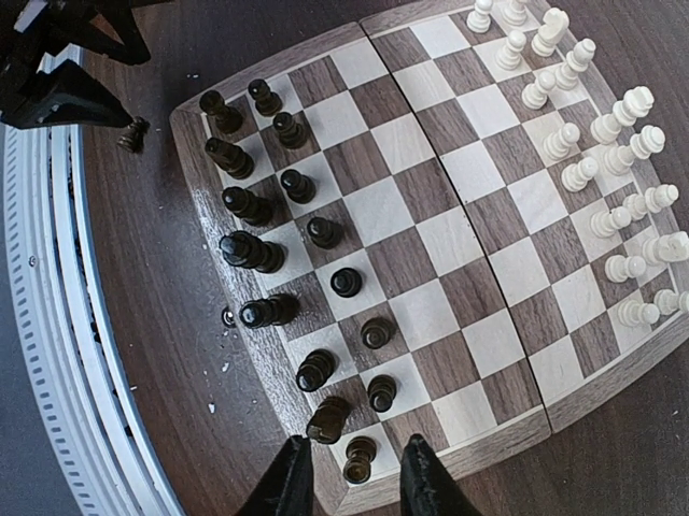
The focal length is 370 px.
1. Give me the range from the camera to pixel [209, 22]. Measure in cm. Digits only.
25.3
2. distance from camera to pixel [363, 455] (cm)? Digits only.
17.0
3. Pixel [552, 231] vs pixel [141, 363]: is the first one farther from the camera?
nope
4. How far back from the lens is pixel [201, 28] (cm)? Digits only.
25.3
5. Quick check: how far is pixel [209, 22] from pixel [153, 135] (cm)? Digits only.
11.2
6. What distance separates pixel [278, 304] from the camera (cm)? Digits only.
18.2
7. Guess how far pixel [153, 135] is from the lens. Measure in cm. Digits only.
24.6
